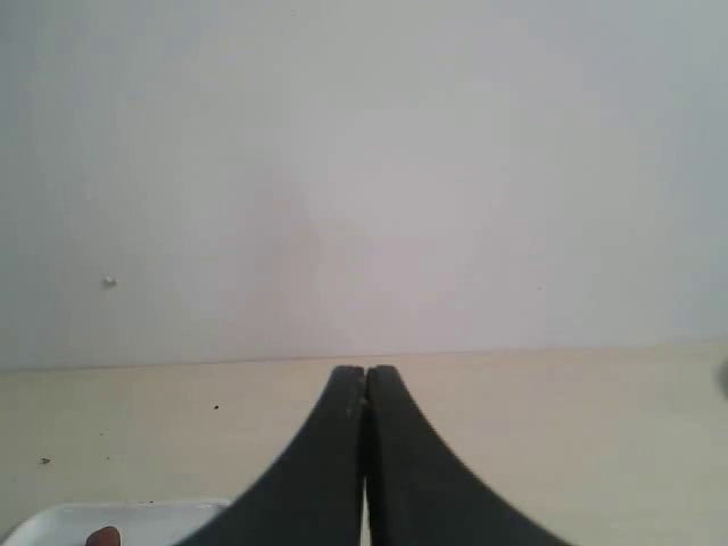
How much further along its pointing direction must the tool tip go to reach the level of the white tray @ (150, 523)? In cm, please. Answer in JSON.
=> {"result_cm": 25.7}
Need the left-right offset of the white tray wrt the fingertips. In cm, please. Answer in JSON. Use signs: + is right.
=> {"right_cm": -17.1}
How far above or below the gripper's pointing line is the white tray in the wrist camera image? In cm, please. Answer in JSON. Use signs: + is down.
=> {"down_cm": 29.6}
